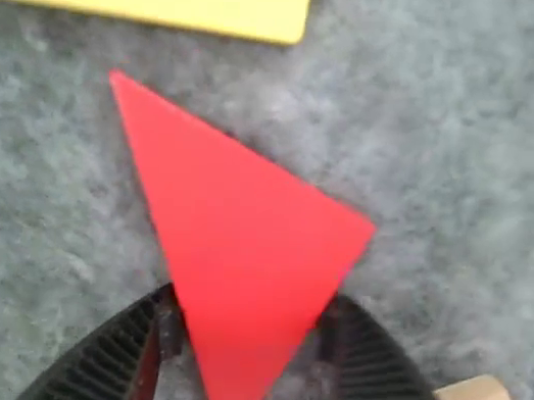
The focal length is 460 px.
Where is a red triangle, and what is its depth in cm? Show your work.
Location: (260, 248)
Edge pixels: (167, 259), (342, 205)
Apparent size = sqrt((342 - 167)**2 + (259 - 205)**2) = 183 px
Physical size ~ 4.4 cm
Distance = focal length * physical size / apparent size = 460 * 4.4 / 183 = 11.1 cm
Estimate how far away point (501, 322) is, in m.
0.123
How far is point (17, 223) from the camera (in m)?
0.109
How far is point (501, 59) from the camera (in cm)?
10.5
